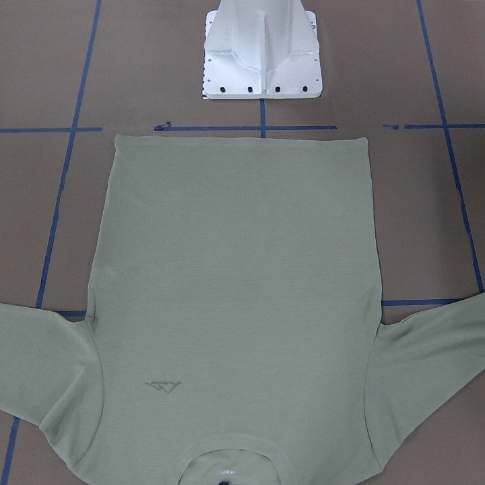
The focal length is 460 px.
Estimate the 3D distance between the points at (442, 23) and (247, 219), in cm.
73.3
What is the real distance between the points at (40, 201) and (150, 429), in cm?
48.8
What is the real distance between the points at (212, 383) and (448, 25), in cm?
101.1
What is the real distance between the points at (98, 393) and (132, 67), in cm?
71.9
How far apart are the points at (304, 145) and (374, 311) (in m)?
0.377
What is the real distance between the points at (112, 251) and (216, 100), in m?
0.401
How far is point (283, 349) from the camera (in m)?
0.793
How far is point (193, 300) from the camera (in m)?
0.820
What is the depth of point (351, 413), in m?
0.755
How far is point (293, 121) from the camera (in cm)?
101.1
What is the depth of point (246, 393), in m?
0.761
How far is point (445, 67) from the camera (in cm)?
109.8
